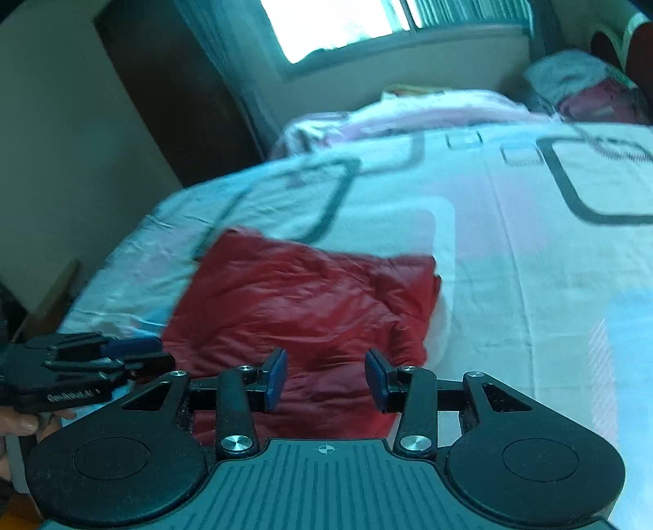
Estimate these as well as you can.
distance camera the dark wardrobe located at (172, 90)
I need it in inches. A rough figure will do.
62 inches or so.
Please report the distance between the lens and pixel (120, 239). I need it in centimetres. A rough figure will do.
About 172 centimetres from the camera.
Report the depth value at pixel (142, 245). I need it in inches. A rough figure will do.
Depth: 23 inches.
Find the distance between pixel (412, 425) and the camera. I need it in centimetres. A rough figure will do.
7 centimetres or so.
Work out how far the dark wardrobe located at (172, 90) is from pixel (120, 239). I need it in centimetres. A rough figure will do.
Around 109 centimetres.
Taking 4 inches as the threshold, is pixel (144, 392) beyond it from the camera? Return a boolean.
false
